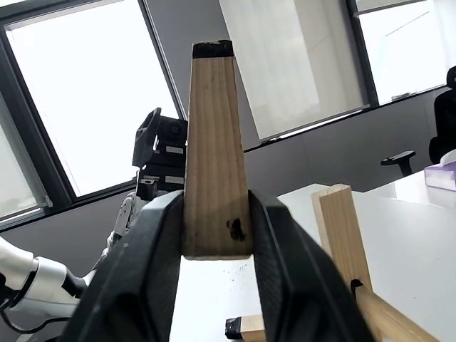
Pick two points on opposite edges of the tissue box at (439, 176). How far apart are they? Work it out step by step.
Physical span ≈ 6.7 cm
Edges: (439, 164), (439, 187)
Span in pixels = 187 − 164 = 23 px
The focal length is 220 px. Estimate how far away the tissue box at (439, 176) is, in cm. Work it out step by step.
Depth = focal length × physical span / span in pixels = 220 × 6.7 / 23 = 64.1 cm
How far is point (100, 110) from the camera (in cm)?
138.7
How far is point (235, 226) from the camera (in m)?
0.093
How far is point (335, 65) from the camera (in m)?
1.681
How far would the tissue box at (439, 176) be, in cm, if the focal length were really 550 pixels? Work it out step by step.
Depth = focal length × physical span / span in pixels = 550 × 6.7 / 23 = 160.2 cm
